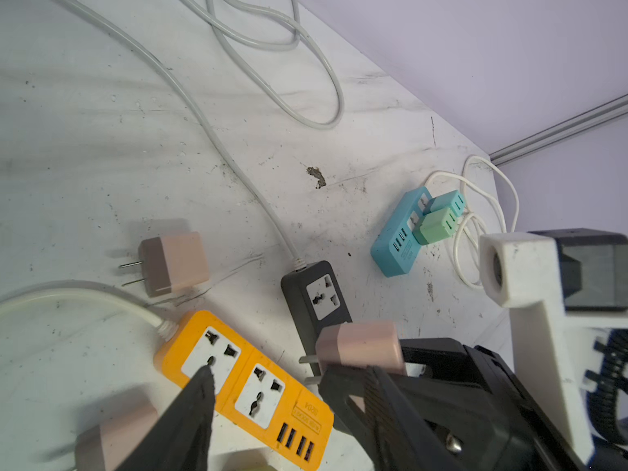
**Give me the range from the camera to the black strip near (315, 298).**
0.279 m

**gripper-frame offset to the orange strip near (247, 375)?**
0.035 m left, 0.110 m down and 0.085 m forward

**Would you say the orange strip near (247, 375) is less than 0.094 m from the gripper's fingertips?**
nope

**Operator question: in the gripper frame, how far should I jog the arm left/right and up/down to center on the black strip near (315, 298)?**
0.024 m right and 0.099 m down

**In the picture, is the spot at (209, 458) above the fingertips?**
nope

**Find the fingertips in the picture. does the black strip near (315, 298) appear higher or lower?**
higher

